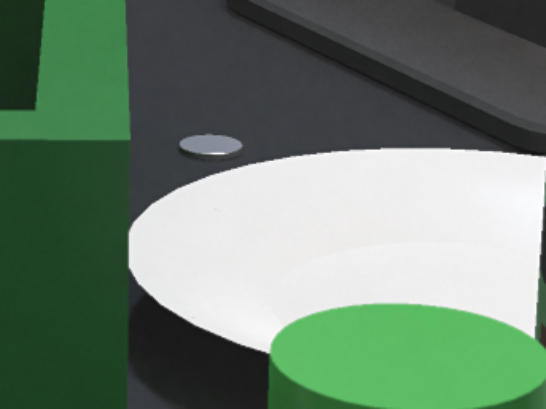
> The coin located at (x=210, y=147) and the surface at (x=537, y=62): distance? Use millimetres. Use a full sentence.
The coin located at (x=210, y=147) and the surface at (x=537, y=62) are 125 millimeters apart.
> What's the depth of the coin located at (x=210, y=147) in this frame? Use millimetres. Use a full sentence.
The camera sees the coin located at (x=210, y=147) at a depth of 721 millimeters.
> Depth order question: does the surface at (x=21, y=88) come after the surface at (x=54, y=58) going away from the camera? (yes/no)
yes
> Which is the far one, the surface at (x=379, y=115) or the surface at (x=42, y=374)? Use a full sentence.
From the camera's viewpoint, the farther of the surface at (x=379, y=115) and the surface at (x=42, y=374) is the surface at (x=379, y=115).
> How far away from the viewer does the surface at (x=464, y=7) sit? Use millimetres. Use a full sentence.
The surface at (x=464, y=7) sits 843 millimeters from the camera.
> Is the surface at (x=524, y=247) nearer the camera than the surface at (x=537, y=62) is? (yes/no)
yes
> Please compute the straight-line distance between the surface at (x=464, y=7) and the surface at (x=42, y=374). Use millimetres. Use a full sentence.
The actual distance between the surface at (x=464, y=7) and the surface at (x=42, y=374) is close to 512 millimeters.
